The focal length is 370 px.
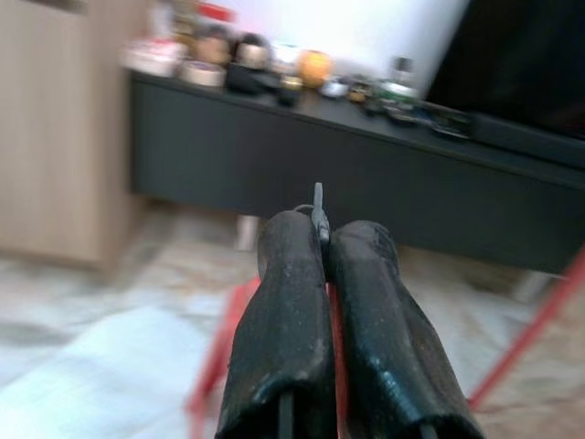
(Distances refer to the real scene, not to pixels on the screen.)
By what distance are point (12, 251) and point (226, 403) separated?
1138 mm

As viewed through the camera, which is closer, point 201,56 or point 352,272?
point 352,272

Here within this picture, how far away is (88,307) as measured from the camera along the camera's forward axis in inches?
37.59

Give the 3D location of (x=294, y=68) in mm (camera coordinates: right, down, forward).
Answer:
(-3, -473, 1169)

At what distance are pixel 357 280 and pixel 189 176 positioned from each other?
1.005 metres

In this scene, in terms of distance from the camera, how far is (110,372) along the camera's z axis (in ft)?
2.773

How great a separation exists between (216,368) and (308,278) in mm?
739

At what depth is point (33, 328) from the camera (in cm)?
87.7

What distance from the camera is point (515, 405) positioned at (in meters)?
0.588

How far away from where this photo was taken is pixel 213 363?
2.317 ft

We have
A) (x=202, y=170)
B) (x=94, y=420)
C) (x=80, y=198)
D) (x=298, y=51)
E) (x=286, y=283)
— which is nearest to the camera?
(x=286, y=283)

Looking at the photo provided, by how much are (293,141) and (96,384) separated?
2.416 feet

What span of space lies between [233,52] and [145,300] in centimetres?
77.9

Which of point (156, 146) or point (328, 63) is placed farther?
point (328, 63)

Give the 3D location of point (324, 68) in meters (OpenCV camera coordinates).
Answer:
(0.089, -0.473, 1.169)

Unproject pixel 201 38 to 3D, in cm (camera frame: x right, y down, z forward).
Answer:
(-26.3, -50.0, 103.2)

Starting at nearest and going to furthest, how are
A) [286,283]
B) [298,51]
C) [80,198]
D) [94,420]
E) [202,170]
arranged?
[286,283] < [94,420] < [80,198] < [202,170] < [298,51]

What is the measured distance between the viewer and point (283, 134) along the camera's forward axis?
3.154 feet

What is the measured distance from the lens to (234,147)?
0.976m

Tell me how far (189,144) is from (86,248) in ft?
1.228

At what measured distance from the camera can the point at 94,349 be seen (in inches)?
34.45

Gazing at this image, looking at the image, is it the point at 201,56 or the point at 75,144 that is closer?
the point at 75,144

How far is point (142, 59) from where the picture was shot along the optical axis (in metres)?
0.867
